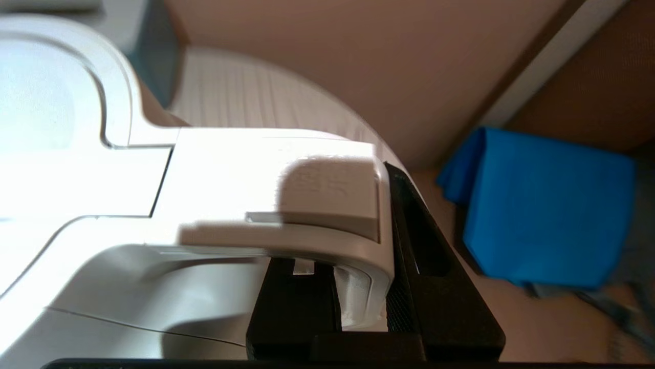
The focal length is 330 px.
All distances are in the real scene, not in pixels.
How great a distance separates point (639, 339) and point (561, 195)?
275 mm

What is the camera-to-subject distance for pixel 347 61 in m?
0.484

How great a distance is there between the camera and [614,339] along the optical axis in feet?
1.799

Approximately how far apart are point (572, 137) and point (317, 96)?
49.6 cm

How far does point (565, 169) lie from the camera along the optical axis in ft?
1.792

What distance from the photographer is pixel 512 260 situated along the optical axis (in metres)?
0.537

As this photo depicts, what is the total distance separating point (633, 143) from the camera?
59.9cm

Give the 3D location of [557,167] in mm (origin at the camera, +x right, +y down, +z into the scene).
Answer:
(380, -30, 543)

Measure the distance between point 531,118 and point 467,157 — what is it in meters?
0.138

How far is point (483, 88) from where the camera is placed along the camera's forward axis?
56.1 cm

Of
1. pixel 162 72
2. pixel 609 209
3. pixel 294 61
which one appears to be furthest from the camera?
pixel 609 209

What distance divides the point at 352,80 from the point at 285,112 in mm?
182

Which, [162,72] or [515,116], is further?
[515,116]

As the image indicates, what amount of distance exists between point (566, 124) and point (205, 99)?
1.925 feet

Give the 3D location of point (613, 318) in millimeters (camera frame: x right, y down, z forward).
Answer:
(491, 229, 562)

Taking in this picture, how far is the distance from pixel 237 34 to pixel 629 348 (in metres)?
0.780

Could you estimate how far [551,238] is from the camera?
1.785 ft

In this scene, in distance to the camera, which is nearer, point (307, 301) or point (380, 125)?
point (307, 301)

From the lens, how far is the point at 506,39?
1.568 ft

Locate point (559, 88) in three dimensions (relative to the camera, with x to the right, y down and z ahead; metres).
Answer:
(0.367, -0.153, 0.518)

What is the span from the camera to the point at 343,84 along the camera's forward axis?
0.520 meters

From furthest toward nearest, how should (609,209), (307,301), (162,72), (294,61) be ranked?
(609,209) → (294,61) → (162,72) → (307,301)

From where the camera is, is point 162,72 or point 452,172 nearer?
point 162,72
